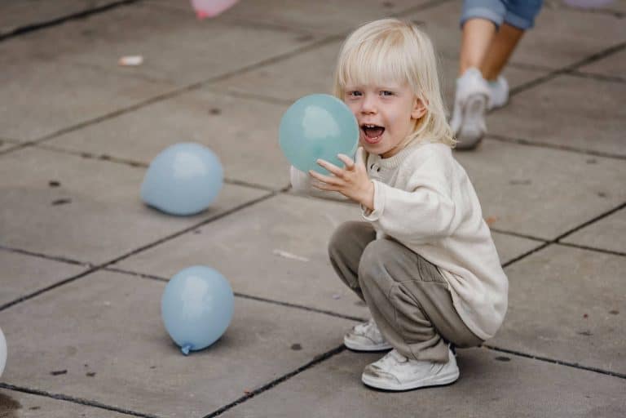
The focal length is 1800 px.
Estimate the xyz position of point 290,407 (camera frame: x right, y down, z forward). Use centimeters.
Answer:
(-7, 63, 570)

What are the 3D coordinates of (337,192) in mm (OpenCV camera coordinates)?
(74, -52, 5560)

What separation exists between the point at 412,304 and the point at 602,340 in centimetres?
98

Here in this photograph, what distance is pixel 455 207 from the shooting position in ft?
18.0

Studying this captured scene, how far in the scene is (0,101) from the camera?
34.5 feet

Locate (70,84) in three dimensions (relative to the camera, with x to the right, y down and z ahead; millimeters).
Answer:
(-1485, -761, 11026)

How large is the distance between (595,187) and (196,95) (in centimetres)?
293

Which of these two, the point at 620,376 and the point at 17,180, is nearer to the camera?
the point at 620,376

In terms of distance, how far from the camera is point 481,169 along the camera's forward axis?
9109 millimetres

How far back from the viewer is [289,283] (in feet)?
23.5

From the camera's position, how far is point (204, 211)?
833 cm

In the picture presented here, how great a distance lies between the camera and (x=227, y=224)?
26.6ft

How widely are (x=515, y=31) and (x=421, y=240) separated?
15.6 ft

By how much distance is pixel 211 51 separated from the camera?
12.1 m

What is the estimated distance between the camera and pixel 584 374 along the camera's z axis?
238 inches

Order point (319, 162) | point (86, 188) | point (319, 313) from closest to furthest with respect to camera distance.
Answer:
point (319, 162), point (319, 313), point (86, 188)

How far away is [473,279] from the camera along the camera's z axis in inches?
226

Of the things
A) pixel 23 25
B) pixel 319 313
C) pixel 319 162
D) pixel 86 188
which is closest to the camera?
pixel 319 162

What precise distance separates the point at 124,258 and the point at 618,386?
2439mm

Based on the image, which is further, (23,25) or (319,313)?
(23,25)

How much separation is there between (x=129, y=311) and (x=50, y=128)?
10.8 ft

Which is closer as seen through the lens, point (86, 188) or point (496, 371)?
point (496, 371)

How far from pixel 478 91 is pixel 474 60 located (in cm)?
23
